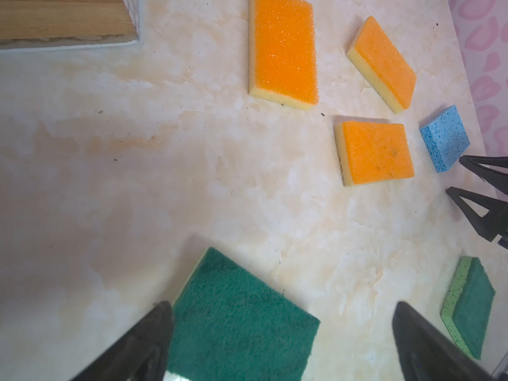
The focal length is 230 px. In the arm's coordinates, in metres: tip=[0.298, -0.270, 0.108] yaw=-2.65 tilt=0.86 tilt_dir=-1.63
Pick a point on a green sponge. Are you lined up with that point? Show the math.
Green sponge: pixel (238, 316)
Spot straight below the gripper: (218, 286)
Gap right in the picture ≈ 0.016 m
Gap up in the picture ≈ -0.020 m
Picture right, in the arm's axes = (cos(yaw), sin(yaw)) = (cos(-2.65), sin(-2.65)) = (-0.882, -0.472)
Picture up, in the arm's axes = (-sin(yaw), cos(yaw)) = (0.472, -0.882)
Move = gap right * picture right + gap up * picture up = 0.016 * (-0.882, -0.472) + (-0.020) * (0.472, -0.882) = (-0.024, 0.010) m
New position = tip + move = (0.298, -0.270) + (-0.024, 0.010) = (0.274, -0.260) m
Length of the move = sqrt((-0.024)^2 + 0.010^2) = 0.026 m
Lined up (within 0.02 m)? 0.026 >= 0.02, so no
